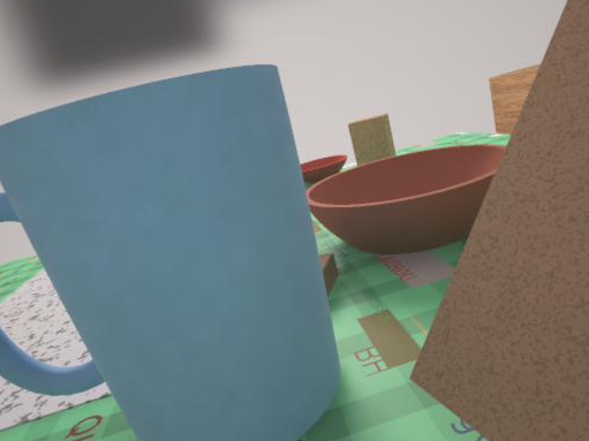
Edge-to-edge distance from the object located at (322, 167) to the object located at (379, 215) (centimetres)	17.5
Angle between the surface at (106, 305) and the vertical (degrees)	3
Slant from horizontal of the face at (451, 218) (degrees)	59
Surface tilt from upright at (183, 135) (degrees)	1
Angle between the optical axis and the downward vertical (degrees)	75
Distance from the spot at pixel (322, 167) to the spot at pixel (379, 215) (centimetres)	30.5
